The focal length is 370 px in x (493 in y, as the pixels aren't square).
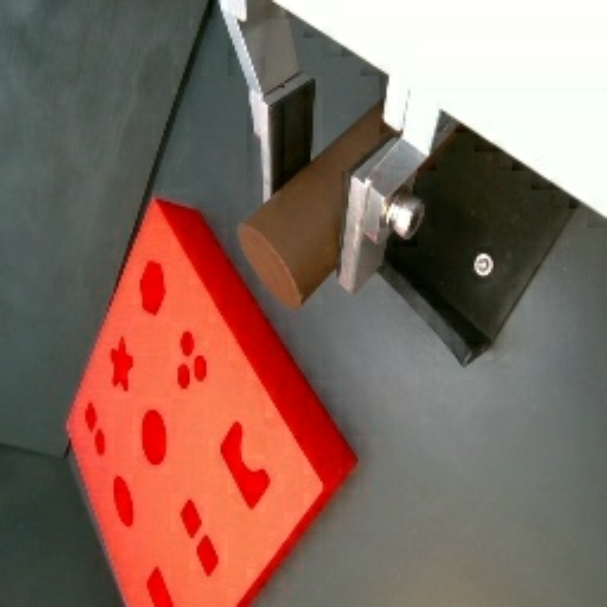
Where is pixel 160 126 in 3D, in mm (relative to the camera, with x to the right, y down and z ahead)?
(-138, -136, 374)

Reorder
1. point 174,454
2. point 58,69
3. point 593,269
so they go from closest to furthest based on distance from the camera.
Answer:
point 593,269 → point 174,454 → point 58,69

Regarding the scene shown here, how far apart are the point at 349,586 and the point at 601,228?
0.758 feet

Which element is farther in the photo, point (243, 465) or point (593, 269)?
point (243, 465)

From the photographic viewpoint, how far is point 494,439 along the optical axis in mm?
217

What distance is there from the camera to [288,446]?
0.238 meters

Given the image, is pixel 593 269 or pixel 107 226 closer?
pixel 593 269

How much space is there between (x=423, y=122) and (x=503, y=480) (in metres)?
0.183

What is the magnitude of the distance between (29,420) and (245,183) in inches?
15.08

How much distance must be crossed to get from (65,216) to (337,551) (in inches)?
14.40

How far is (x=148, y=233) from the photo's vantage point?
0.322 m

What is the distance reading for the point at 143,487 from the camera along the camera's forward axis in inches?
12.68

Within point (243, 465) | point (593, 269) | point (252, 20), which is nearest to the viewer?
point (252, 20)

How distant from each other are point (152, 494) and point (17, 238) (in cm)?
25.9

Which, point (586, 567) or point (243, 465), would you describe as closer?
point (586, 567)

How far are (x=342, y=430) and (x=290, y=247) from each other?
0.168 metres

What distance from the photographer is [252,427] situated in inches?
10.00

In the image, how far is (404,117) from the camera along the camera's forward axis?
0.329 ft

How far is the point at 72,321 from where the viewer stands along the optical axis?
0.434 metres

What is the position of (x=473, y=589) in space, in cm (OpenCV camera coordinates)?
(10.7, 12.8, 22.2)

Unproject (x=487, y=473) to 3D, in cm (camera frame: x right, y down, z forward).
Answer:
(11.3, 7.4, 21.9)

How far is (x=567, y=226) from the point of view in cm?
19.8

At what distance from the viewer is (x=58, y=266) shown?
1.343ft
